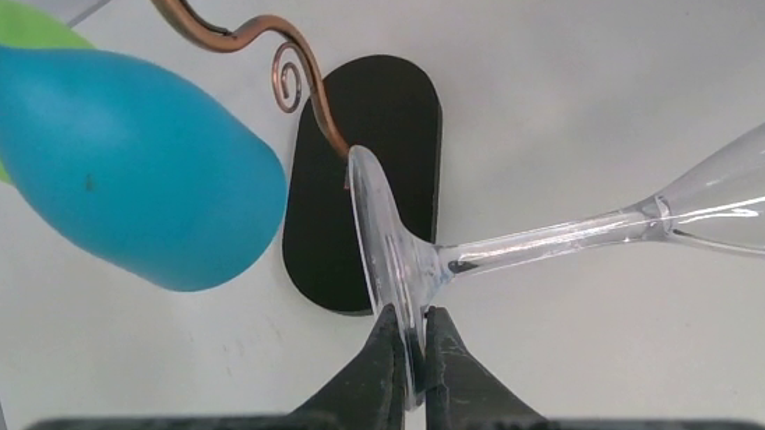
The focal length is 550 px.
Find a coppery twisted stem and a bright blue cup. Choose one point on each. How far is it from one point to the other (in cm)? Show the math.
Coppery twisted stem: at (256, 34), depth ≈ 27.7 cm
Bright blue cup: at (129, 182), depth ≈ 18.1 cm
Offset across the image ≈ 8.9 cm
Depth offset = 27.7 − 18.1 = 9.6 cm
Straight-line distance = √(offset across the image² + depth offset²) = √(8.9² + 9.6²) = 13.1 cm
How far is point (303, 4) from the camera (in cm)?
52.1
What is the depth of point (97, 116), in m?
0.17
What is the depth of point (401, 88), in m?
0.44
